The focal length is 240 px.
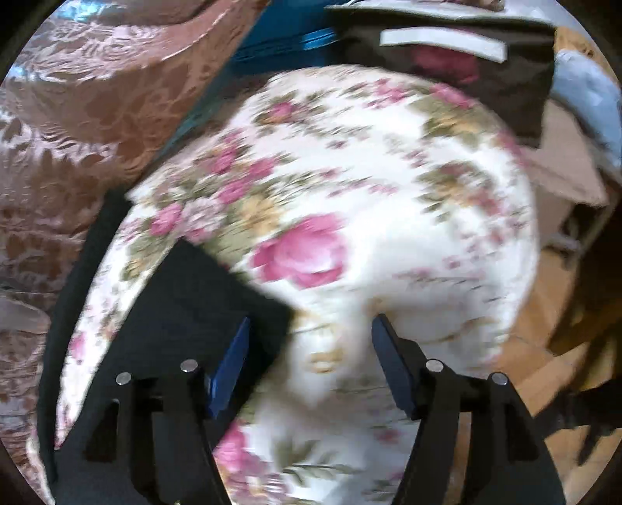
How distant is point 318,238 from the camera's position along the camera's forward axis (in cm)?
18.3

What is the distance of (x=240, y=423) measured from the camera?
5.01 inches

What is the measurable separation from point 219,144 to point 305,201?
0.214 metres

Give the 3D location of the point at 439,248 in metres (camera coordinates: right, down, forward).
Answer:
(0.093, -0.009, 0.155)

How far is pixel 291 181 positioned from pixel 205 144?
0.216 meters

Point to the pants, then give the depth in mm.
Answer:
(186, 306), 165 mm

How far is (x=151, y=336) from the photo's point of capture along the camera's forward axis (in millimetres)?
160

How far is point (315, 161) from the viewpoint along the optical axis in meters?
0.228

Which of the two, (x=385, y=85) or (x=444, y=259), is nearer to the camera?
(x=444, y=259)

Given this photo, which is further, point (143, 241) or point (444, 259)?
point (143, 241)

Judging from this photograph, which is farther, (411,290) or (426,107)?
(426,107)

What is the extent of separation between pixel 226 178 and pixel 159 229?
0.112 metres

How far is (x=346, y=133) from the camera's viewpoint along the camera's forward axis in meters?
0.232

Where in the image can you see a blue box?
[280,46]

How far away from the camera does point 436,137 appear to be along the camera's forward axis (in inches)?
7.78

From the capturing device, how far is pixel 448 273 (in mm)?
146

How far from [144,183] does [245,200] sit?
280mm

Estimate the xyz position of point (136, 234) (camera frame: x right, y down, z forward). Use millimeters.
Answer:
(-253, -38, 279)

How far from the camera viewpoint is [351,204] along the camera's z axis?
0.188 m
